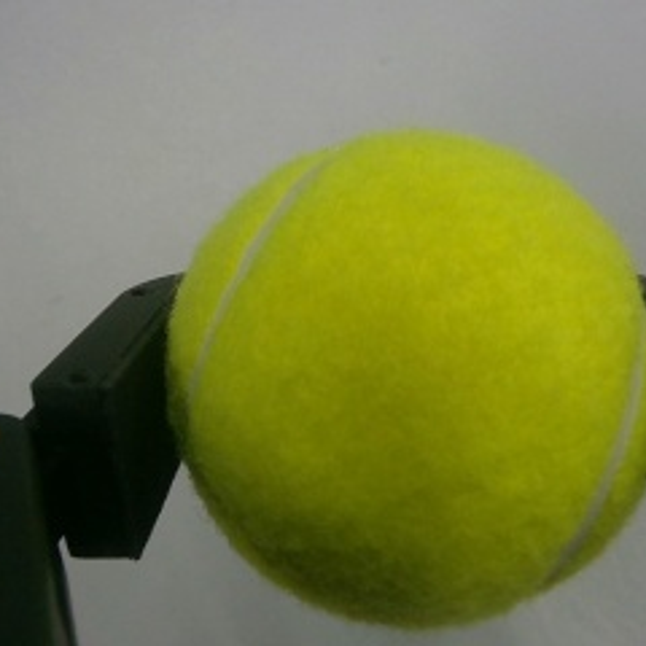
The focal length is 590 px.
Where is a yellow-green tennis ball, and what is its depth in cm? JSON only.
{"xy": [415, 391], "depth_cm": 6.4}
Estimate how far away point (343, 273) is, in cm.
6.7
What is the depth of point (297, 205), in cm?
7.2
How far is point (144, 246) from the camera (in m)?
0.202
